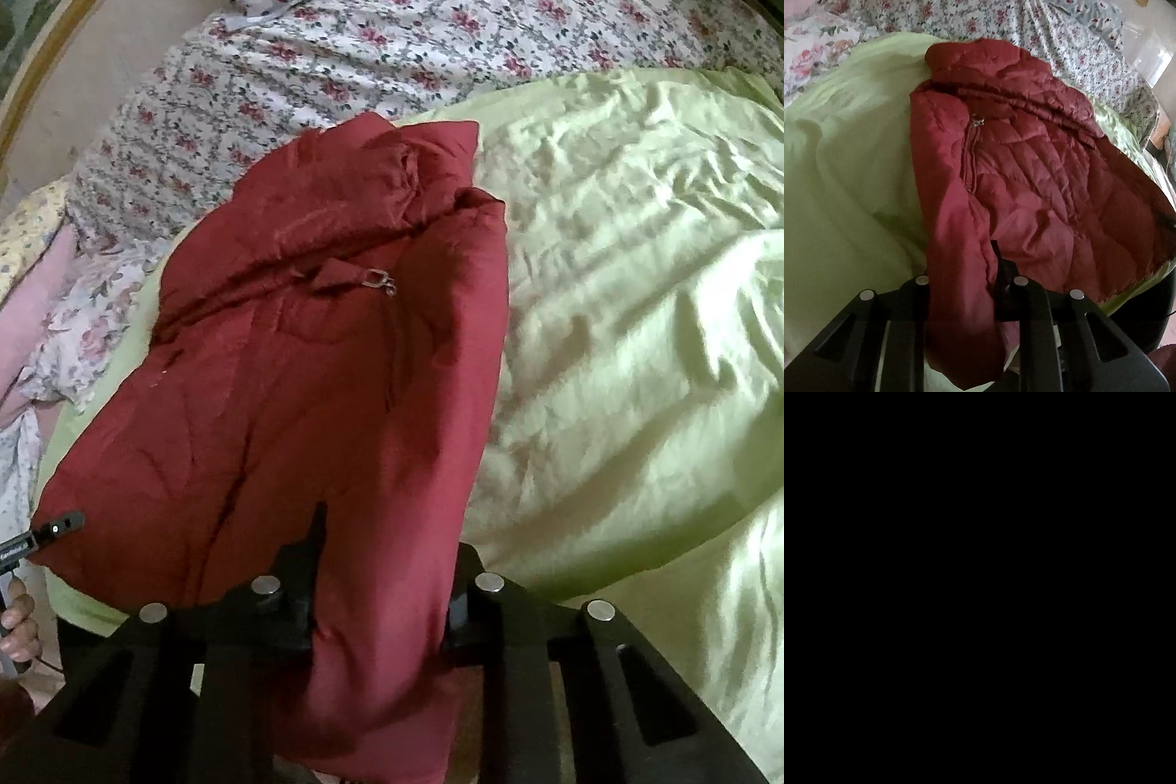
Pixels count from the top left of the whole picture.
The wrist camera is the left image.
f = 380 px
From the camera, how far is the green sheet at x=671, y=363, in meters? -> Around 0.151 metres.
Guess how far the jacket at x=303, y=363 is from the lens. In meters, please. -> 0.263 metres or so.
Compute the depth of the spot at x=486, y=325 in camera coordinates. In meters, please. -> 0.150 metres from the camera.
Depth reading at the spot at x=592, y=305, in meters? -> About 0.196 metres.
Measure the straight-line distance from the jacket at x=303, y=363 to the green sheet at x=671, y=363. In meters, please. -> Just about 0.233 metres.
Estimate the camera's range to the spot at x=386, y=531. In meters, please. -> Depth: 0.082 metres.
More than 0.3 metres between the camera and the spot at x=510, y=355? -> no
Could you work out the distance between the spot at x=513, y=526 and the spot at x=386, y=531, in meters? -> 0.093 metres
